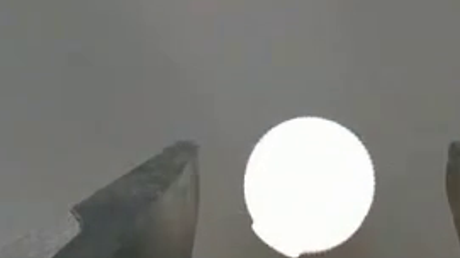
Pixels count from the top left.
Hey, how wide's the cap in millimetres?

28

